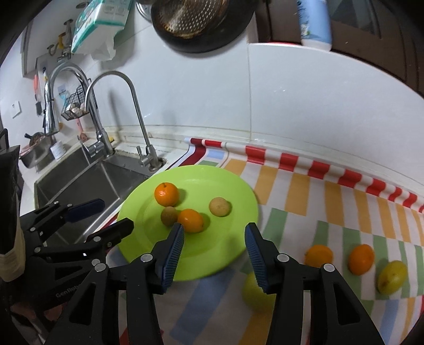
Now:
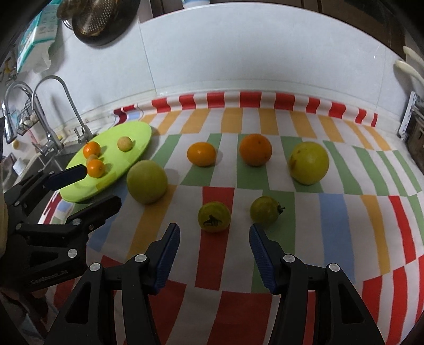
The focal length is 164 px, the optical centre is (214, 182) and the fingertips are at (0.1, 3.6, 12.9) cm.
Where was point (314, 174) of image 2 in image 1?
[394, 289]
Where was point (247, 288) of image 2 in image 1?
out of view
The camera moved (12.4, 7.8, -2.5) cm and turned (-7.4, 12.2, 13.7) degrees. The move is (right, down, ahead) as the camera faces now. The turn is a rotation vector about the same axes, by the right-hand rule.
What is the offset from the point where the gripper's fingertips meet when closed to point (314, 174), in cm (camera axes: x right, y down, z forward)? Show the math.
Same point in image 1: (394, 289)
Lens distortion: too large to triangulate
Estimated depth ≈ 15.1 cm
Right of the camera ≈ 10.7 cm
Down from the camera ≈ -0.8 cm
From the fingertips = (right, down, depth) - fingertips = (10.7, -0.8, 15.1) - (0.1, 3.6, 12.9) = (10.6, -4.4, 2.2) cm
Is that point where the fingertips would close? no
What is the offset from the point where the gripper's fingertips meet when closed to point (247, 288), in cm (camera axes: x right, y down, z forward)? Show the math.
Same point in image 1: out of view, so can't triangulate
Estimated depth ≈ 11.4 cm
Right of the camera ≈ 2.7 cm
Down from the camera ≈ 8.8 cm
From the fingertips = (right, down, depth) - fingertips = (2.7, 8.8, 11.4) - (0.1, 3.6, 12.9) = (2.6, 5.2, -1.5) cm
Is that point where the fingertips would close? no
